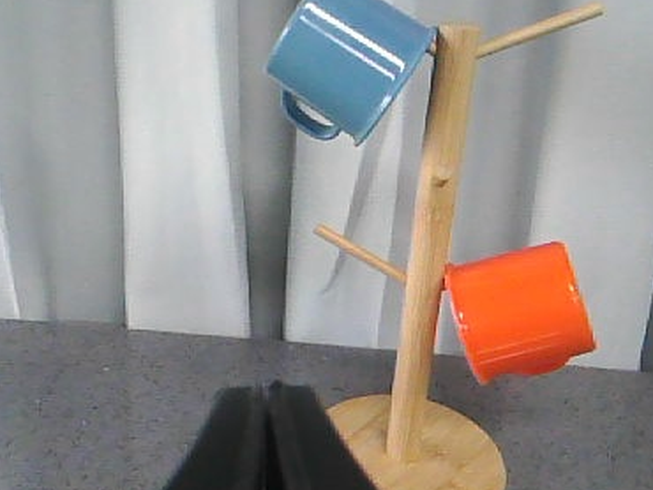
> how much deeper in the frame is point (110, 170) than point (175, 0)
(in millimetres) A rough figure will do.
~105 millimeters
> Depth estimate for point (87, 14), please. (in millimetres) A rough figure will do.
~635 millimeters
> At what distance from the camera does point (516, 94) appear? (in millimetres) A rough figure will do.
~639 millimeters
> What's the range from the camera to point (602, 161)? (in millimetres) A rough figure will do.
~623 millimeters
